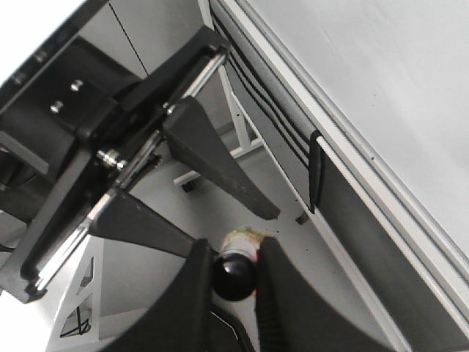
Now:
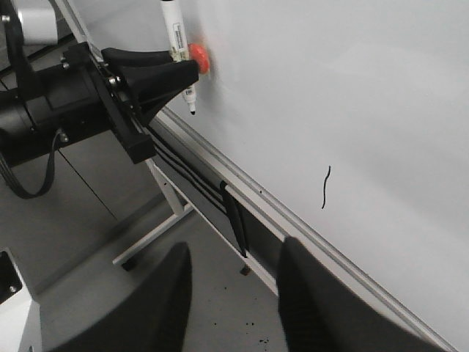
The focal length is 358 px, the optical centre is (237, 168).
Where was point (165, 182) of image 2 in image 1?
[239, 113]
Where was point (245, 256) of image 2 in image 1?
[313, 212]
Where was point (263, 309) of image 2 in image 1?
[312, 261]
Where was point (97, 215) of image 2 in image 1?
hidden
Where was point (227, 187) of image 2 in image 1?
[320, 138]
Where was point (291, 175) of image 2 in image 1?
[437, 152]
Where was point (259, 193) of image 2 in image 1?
[369, 159]
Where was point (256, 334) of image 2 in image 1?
hidden
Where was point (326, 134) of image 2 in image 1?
out of view
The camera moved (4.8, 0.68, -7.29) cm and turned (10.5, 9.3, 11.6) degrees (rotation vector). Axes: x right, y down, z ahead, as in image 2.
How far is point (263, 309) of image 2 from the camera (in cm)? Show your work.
Same point in image 1: (312, 261)
Lens distortion: small
With the camera's turn undone = (312, 261) rotated by (-10.5, -9.3, -11.6) degrees = (280, 319)
Parallax in x = 280 - 263 = 17 px
Pixels from centre = 280 - 237 = 43 px
Depth = (focal length * move right - pixels from centre * move ahead) / parallax = (358 * 4.8 - 43 * (-7.29)) / 17 = (1718.4 - (-313.47)) / 17 = 2031.87 / 17 = 119.5 cm
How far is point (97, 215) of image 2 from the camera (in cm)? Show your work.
Same point in image 1: hidden, so can't triangulate
Estimated depth ~ 126.6 cm
